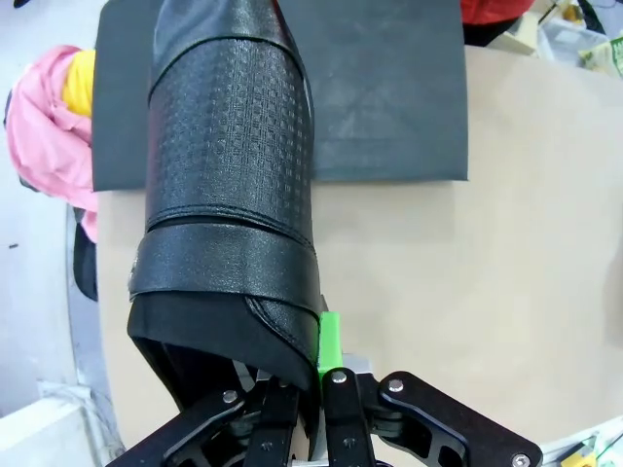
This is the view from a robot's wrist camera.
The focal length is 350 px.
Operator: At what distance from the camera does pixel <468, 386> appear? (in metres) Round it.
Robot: approx. 0.40 m
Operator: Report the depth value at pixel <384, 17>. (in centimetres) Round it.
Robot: approx. 32 cm
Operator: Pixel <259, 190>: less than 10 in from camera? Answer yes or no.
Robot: yes
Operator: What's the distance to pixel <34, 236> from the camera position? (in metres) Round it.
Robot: approx. 1.38 m
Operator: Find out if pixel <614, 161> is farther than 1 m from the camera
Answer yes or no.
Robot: no
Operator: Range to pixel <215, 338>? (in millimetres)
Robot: approx. 94 mm
